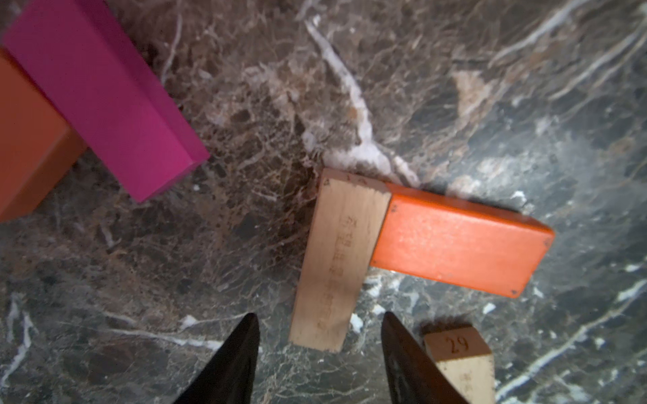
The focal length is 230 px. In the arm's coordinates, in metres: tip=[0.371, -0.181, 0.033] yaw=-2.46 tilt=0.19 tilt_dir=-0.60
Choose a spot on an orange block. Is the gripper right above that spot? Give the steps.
Orange block: pixel (459, 241)
Spot straight below the gripper: (318, 318)
Error right in the picture ≈ 0.052 m
Error up in the picture ≈ 0.036 m
Picture right, in the arm's axes = (cos(yaw), sin(yaw)) = (cos(-2.46), sin(-2.46)) = (-0.777, -0.630)
Picture up, in the arm's axes = (-sin(yaw), cos(yaw)) = (0.630, -0.777)
Move = error right * picture right + error up * picture up = 0.052 * (-0.777, -0.630) + 0.036 * (0.630, -0.777) = (-0.018, -0.061) m
Goal = tip + move = (0.371, -0.181) + (-0.018, -0.061) = (0.353, -0.242) m
Distance to move = sqrt((-0.018)^2 + (-0.061)^2) = 0.064 m
Lined up (within 0.02 m)? 0.064 >= 0.02, so no
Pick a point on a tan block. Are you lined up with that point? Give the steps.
Tan block: pixel (339, 259)
Spot straight below the gripper: (318, 318)
Error right in the picture ≈ 0.008 m
Error up in the picture ≈ 0.028 m
Picture right, in the arm's axes = (cos(yaw), sin(yaw)) = (cos(-2.46), sin(-2.46)) = (-0.777, -0.630)
Picture up, in the arm's axes = (-sin(yaw), cos(yaw)) = (0.630, -0.777)
Move = error right * picture right + error up * picture up = 0.008 * (-0.777, -0.630) + 0.028 * (0.630, -0.777) = (0.011, -0.027) m
Goal = tip + move = (0.371, -0.181) + (0.011, -0.027) = (0.382, -0.208) m
Distance to move = sqrt(0.011^2 + (-0.027)^2) = 0.029 m
Lined up (within 0.02 m)? 0.029 >= 0.02, so no
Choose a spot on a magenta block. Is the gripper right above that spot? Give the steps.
Magenta block: pixel (101, 95)
Spot straight below the gripper: (318, 318)
Error right in the picture ≈ -0.069 m
Error up in the picture ≈ 0.084 m
Picture right, in the arm's axes = (cos(yaw), sin(yaw)) = (cos(-2.46), sin(-2.46)) = (-0.777, -0.630)
Picture up, in the arm's axes = (-sin(yaw), cos(yaw)) = (0.630, -0.777)
Move = error right * picture right + error up * picture up = -0.069 * (-0.777, -0.630) + 0.084 * (0.630, -0.777) = (0.107, -0.022) m
Goal = tip + move = (0.371, -0.181) + (0.107, -0.022) = (0.478, -0.203) m
Distance to move = sqrt(0.107^2 + (-0.022)^2) = 0.109 m
Lined up (within 0.02 m)? 0.109 >= 0.02, so no
